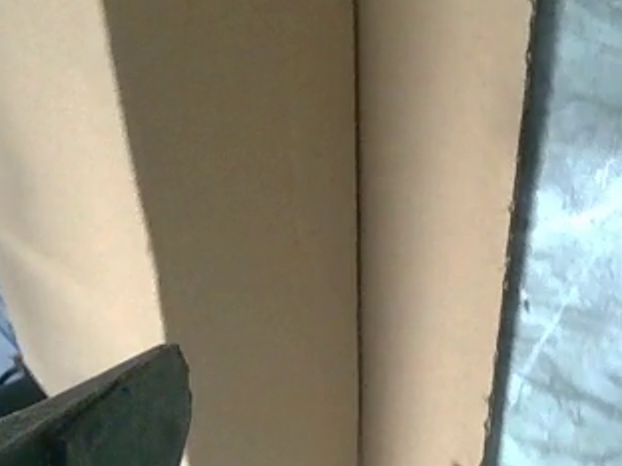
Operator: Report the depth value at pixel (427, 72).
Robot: Looks like 7.2 inches.
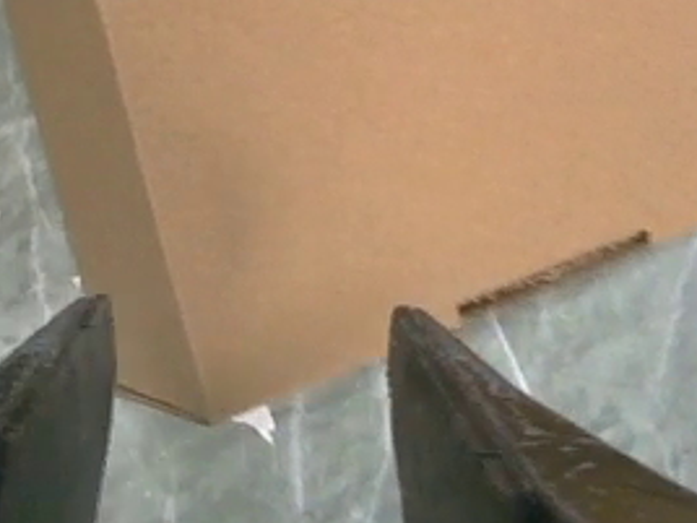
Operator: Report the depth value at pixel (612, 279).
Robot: Looks like 13.0 inches.
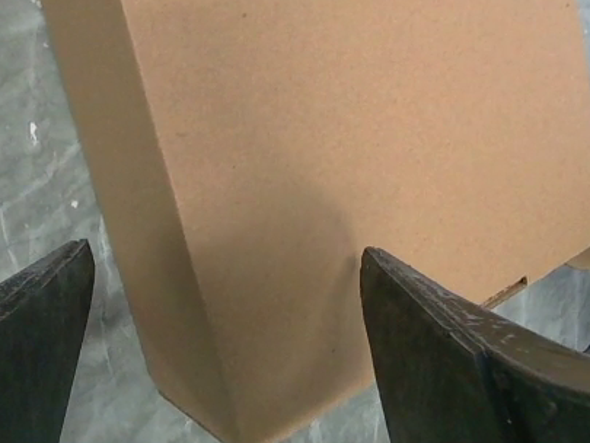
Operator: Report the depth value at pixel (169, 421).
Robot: Looks like 7.8 inches.
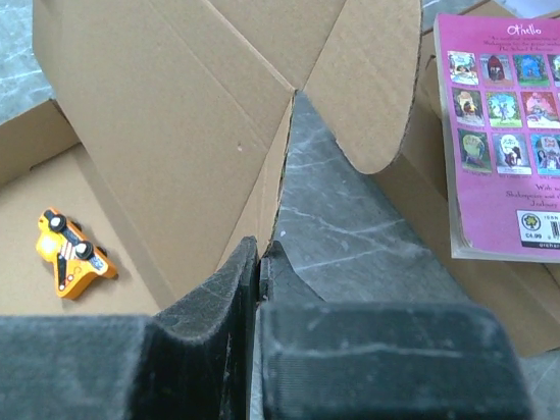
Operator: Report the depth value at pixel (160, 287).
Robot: Looks like 13.4 inches.
